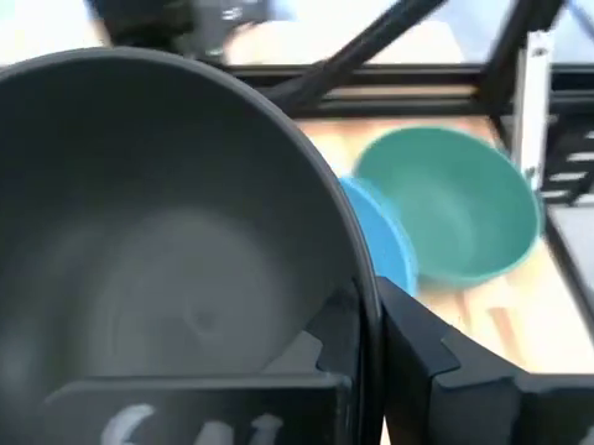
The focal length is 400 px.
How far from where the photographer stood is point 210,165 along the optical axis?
128 mm

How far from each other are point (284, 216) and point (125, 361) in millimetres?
79

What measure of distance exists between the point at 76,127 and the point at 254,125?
0.055 meters

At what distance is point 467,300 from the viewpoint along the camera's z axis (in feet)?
1.062

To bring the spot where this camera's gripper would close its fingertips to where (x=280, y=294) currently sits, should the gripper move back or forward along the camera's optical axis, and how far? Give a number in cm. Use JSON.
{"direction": "forward", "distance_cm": 2.4}

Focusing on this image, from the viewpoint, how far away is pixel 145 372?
0.143 m

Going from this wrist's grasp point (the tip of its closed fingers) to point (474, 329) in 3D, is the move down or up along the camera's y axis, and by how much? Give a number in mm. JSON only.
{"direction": "down", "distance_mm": 66}

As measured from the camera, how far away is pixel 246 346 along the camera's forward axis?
136mm

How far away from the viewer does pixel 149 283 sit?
146 mm

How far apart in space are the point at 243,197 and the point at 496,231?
26.3 centimetres

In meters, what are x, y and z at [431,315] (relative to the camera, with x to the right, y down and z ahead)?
(0.027, 0.019, 0.078)

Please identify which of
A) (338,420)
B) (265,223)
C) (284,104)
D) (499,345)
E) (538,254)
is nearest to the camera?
(338,420)

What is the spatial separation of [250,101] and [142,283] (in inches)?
3.32

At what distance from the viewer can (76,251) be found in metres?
0.145

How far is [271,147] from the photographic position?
111mm

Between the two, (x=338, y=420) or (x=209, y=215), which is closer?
(x=338, y=420)

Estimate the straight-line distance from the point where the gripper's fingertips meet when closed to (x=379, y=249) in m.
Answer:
0.145

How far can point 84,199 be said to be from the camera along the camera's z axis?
140mm

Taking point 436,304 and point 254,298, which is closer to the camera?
point 254,298

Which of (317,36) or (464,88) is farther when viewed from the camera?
(317,36)

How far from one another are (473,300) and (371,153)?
149 mm

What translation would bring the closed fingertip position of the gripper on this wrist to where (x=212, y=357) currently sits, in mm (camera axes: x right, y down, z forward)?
(-47, 26, 30)

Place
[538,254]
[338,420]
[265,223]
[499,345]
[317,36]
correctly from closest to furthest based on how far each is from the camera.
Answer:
[338,420], [265,223], [499,345], [538,254], [317,36]

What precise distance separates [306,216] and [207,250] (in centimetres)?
4.5

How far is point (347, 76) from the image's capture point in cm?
40.0

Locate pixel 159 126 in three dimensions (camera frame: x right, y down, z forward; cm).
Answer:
(-4.1, -2.8, 12.2)

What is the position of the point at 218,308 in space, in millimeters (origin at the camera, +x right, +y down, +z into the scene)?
(-27, 30, 140)
